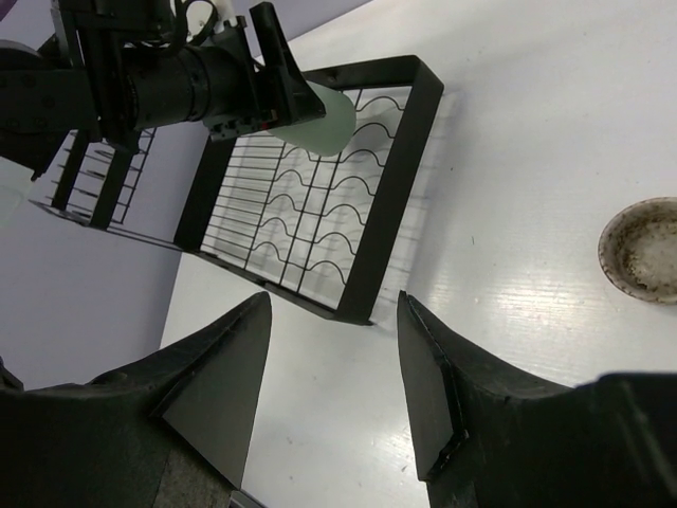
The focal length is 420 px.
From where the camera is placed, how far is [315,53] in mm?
663

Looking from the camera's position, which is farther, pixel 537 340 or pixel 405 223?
pixel 405 223

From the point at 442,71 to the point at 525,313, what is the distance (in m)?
0.295

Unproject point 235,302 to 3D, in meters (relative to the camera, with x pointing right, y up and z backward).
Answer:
(-0.174, -0.079, -0.648)

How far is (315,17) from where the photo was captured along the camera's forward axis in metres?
0.660

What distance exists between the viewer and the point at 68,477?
49 mm

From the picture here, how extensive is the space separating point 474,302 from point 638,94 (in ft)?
0.723

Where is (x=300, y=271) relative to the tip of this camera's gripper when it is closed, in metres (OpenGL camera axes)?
(-0.054, -0.007, -0.385)

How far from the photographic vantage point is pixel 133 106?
0.278 m

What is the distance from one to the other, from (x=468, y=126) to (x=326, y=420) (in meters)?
0.361

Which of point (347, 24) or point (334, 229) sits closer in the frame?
point (334, 229)

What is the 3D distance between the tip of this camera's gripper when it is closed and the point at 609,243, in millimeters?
249

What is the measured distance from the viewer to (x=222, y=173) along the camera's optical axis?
28.24 inches

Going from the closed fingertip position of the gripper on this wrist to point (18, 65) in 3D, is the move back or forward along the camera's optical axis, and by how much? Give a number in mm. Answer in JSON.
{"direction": "forward", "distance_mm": 86}

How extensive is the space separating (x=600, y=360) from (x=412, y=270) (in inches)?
7.53

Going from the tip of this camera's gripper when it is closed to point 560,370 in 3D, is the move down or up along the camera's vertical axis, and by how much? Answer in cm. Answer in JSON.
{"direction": "down", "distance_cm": 7.7}

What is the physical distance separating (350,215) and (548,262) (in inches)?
9.03

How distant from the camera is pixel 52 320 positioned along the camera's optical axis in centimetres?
68.2

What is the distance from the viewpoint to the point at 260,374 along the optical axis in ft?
0.436

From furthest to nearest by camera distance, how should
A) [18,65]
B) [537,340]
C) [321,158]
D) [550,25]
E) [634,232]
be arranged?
[321,158] → [550,25] → [537,340] → [634,232] → [18,65]

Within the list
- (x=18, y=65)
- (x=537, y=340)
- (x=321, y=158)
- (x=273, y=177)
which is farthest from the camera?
(x=273, y=177)

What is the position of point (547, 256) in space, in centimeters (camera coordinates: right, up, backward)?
(17.2, -0.4, -35.5)

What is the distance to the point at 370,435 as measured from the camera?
0.428 meters

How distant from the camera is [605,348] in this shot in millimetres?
312

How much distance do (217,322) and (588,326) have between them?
0.309 m

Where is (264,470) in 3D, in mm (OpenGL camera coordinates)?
(-103, -274, -517)

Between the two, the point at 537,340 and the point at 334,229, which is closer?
the point at 537,340
